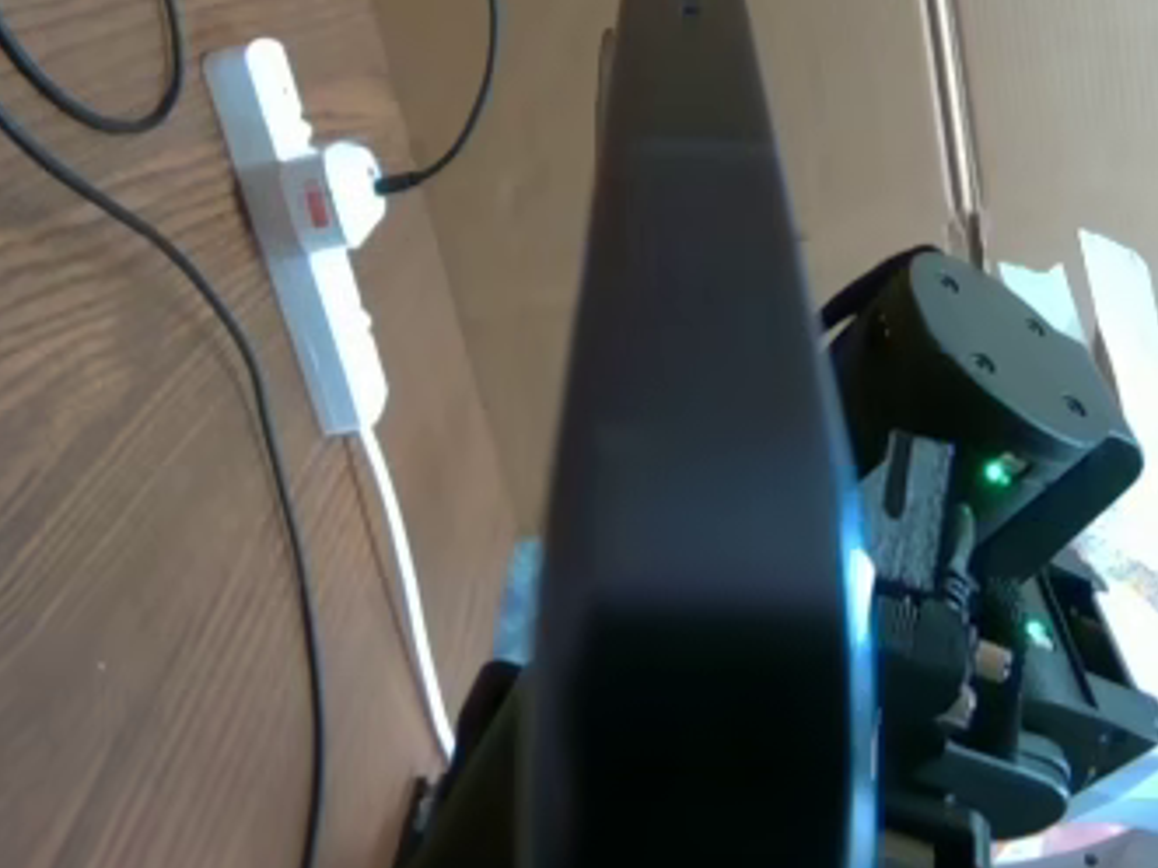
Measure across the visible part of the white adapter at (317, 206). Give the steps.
True span ≈ 20.2 cm
Opposite edges: (262, 40), (384, 402)
Apparent span = √((384 - 262)² + (402 - 40)²) = 382 px
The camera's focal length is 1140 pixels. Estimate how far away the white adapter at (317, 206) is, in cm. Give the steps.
Distance = focal length · true span / apparent span = 1140 · 20.2 / 382 = 60.3 cm
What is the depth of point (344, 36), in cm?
80.5
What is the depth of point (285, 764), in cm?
48.2
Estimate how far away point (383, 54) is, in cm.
91.2
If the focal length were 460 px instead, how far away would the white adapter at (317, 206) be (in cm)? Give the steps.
Distance = focal length · true span / apparent span = 460 · 20.2 / 382 = 24.3 cm
